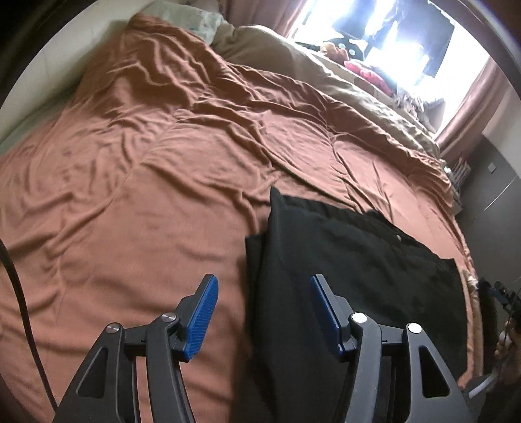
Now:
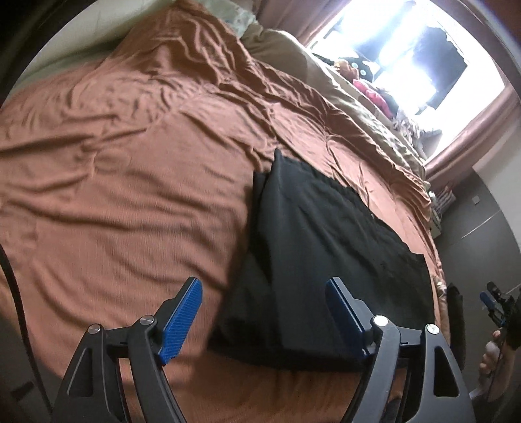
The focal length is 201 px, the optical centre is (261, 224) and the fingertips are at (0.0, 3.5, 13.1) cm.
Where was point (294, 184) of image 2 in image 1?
[301, 240]
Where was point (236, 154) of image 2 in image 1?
[221, 210]
